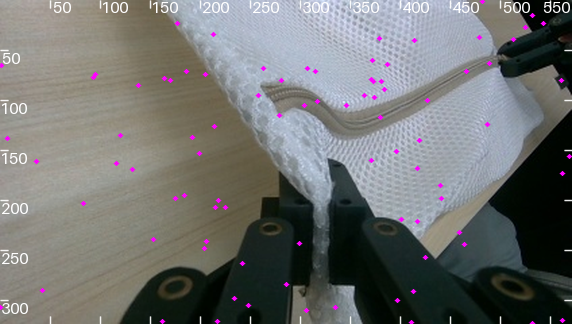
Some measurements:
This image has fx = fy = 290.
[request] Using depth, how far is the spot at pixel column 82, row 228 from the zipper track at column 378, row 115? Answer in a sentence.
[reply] The zipper track at column 378, row 115 lies at a distance from the spot at pixel column 82, row 228 of about 6.2 in.
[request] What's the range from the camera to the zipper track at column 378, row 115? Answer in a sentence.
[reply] The zipper track at column 378, row 115 lies at roughly 7.0 in from the camera.
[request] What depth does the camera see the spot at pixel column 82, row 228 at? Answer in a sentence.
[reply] Seen from the camera, the spot at pixel column 82, row 228 lies at a depth of 3.9 in.
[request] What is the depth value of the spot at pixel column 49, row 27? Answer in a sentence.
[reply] The spot at pixel column 49, row 27 is at a depth of 4.6 in.
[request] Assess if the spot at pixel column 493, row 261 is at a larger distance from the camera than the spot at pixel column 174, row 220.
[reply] yes
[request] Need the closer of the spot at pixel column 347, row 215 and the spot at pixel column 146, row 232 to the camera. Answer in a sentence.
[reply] Between the spot at pixel column 347, row 215 and the spot at pixel column 146, row 232, the one more in the foreground is the spot at pixel column 347, row 215.
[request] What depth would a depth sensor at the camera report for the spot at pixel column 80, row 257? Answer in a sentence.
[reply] The image puts the spot at pixel column 80, row 257 at a depth of 3.8 in.
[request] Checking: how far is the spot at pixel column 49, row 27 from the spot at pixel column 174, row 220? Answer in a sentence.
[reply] The spot at pixel column 174, row 220 lies at a distance from the spot at pixel column 49, row 27 of about 3.6 in.
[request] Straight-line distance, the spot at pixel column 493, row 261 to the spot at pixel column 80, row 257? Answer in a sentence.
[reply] From the spot at pixel column 493, row 261 to the spot at pixel column 80, row 257 it is 14.8 in.
